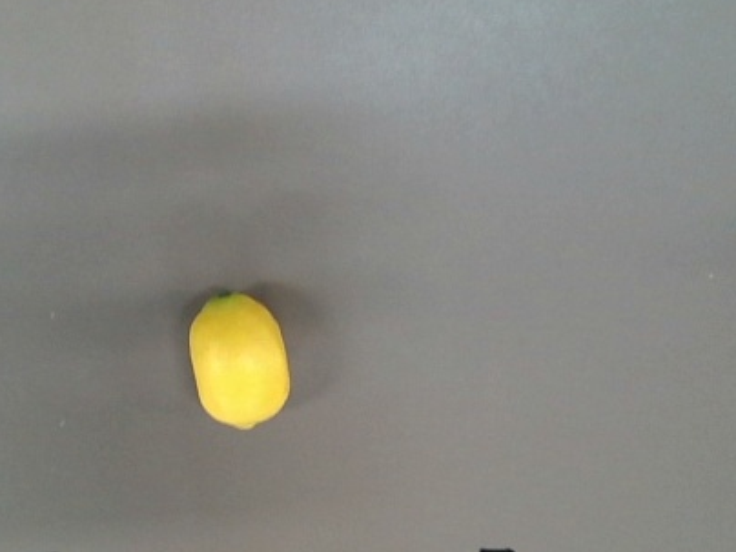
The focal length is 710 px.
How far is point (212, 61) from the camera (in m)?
0.435
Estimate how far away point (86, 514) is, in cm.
53.6
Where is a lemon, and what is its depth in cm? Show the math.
Location: (234, 339)
Opposite edges: (226, 293), (252, 427)
Apparent size = sqrt((252 - 226)**2 + (427 - 293)**2) = 136 px
Actual size ~ 8.9 cm
Distance = focal length * actual size / apparent size = 710 * 8.9 / 136 = 46.5 cm
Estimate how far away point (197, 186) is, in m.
0.459
